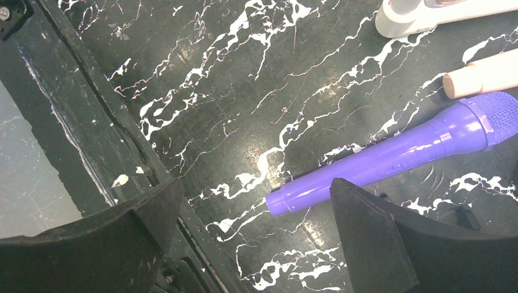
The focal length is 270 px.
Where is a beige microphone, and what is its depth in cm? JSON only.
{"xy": [488, 75], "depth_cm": 22.6}
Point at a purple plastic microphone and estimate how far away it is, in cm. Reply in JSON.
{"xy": [477, 123], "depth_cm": 21.3}
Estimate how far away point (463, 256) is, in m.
0.053
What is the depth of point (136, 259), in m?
0.094
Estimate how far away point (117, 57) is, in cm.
34.6
